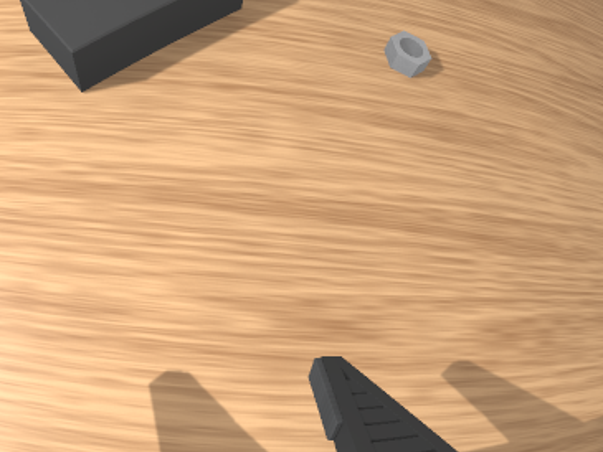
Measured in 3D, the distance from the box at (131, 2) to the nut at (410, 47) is 13 cm.
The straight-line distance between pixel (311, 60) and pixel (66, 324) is 15 cm.
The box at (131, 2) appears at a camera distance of 16 cm.
